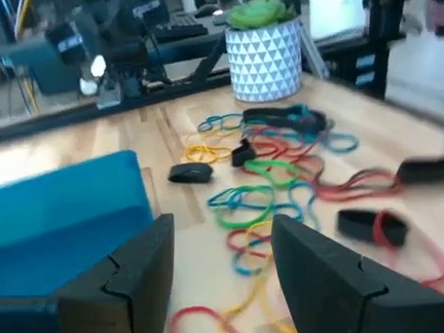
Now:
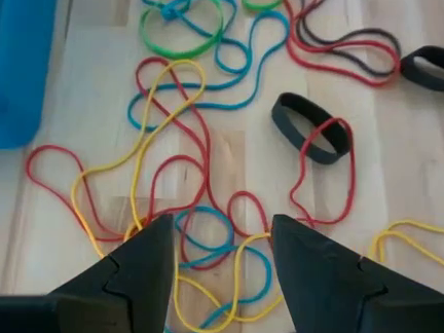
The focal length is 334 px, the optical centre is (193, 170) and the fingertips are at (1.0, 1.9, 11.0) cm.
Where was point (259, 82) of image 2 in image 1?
[315, 218]
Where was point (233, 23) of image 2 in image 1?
[275, 196]
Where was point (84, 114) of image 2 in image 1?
[201, 278]
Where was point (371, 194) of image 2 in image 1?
out of view
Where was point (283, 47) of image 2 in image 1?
[316, 197]
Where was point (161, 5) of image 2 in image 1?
[224, 203]
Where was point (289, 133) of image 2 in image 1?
[360, 232]
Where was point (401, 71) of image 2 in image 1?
[401, 181]
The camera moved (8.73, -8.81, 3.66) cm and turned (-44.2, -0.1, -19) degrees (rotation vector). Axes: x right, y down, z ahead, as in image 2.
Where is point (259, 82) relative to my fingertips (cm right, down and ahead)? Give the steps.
Same point in image 1: (315, 218)
Lens distortion: small
Corrected for the turn = (315, 218) rotated by (44.2, 0.1, 19) degrees = (358, -16)
Parallax in x = 358 - 259 = 99 px
Pixels from centre = 358 - 193 = 165 px
Depth = (focal length * move right - pixels from centre * move ahead) / parallax = (334 * 8.73 - 165 * 3.66) / 99 = (2915.82 - 603.9) / 99 = 2311.92 / 99 = 23.4 cm
Right of the camera = (x - centre x) * depth / focal length = (259 - 193) * 23.4 / 334 = 4.6 cm
Down from the camera = (y - centre y) * depth / focal length = (82 - 170) * 23.4 / 334 = -6.2 cm
From the fingertips = (right, down, depth) - fingertips = (4.6, -6.2, 23.4) - (1.0, 1.9, 11.0) = (3.6, -8.1, 12.4) cm
If I closed now, would that point be between the fingertips? no
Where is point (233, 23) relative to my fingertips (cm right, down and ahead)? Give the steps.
Same point in image 1: (275, 196)
Lens distortion: small
Corrected for the turn = (275, 196) rotated by (44.2, 0.1, 19) degrees = (331, -63)
Parallax in x = 331 - 233 = 98 px
Pixels from centre = 331 - 193 = 138 px
Depth = (focal length * move right - pixels from centre * move ahead) / parallax = (334 * 8.73 - 138 * 3.66) / 98 = (2915.82 - 505.08) / 98 = 2410.74 / 98 = 24.6 cm
Right of the camera = (x - centre x) * depth / focal length = (233 - 193) * 24.6 / 334 = 2.9 cm
Down from the camera = (y - centre y) * depth / focal length = (23 - 170) * 24.6 / 334 = -10.8 cm
From the fingertips = (right, down, depth) - fingertips = (2.9, -10.8, 24.6) - (1.0, 1.9, 11.0) = (1.9, -12.7, 13.6) cm
If I closed now, would that point be between the fingertips? no
